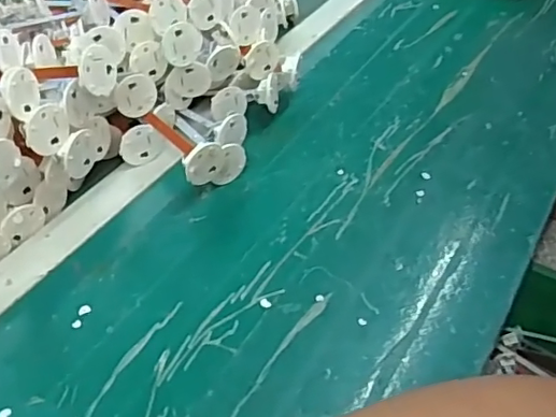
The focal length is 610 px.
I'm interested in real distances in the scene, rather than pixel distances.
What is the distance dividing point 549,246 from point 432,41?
0.92 m

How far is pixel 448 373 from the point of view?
17.08 inches

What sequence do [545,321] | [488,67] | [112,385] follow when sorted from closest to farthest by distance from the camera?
[112,385] → [488,67] → [545,321]

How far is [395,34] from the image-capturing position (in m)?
0.72

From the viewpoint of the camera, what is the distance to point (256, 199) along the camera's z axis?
53.1cm

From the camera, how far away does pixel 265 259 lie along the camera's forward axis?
1.597ft

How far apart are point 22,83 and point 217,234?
0.19 m

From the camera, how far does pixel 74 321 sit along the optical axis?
0.43 metres

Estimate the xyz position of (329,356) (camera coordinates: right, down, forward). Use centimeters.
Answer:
(3.5, 10.3, 43.5)

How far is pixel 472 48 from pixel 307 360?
447mm

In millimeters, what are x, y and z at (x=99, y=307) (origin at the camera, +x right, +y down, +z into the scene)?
(-130, 72, 441)

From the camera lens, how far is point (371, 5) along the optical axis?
75.8 centimetres

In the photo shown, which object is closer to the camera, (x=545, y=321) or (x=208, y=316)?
(x=208, y=316)

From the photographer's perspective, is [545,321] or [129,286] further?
[545,321]

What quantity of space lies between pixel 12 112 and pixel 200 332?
0.689 feet

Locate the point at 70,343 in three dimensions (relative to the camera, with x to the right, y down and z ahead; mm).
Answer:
(-144, 94, 421)

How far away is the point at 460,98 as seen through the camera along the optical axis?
643mm

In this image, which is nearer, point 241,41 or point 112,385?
point 112,385

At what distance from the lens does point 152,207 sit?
510mm

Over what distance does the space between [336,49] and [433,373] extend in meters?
0.39

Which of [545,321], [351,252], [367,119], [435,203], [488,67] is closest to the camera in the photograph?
[351,252]

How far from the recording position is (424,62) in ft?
2.24

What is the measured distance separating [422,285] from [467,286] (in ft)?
0.11
